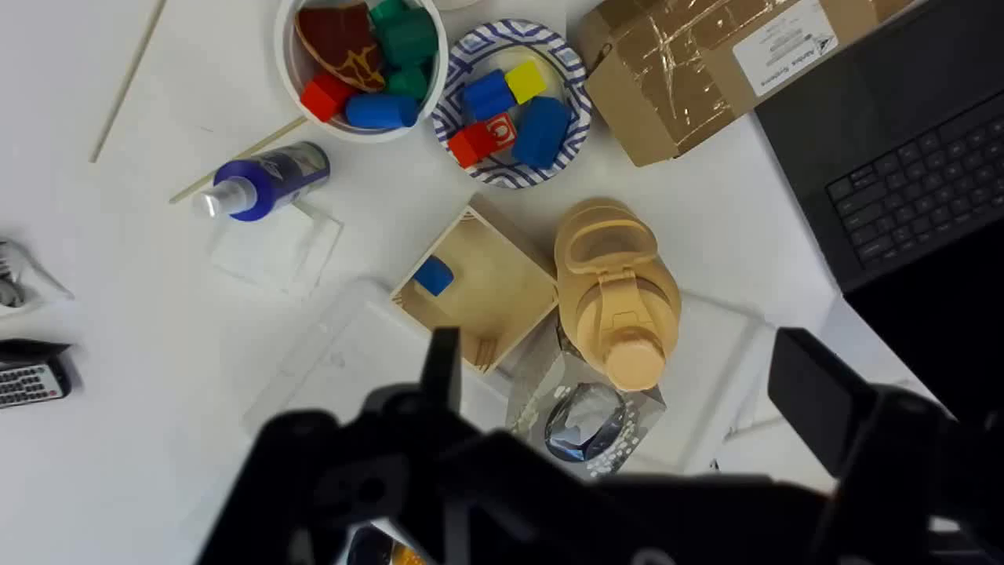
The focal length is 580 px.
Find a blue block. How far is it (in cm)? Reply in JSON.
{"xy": [545, 116], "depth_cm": 53.9}
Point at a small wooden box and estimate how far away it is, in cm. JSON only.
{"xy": [500, 297], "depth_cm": 63.4}
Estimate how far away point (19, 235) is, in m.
0.647
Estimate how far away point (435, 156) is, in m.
0.589
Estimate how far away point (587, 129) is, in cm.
54.6
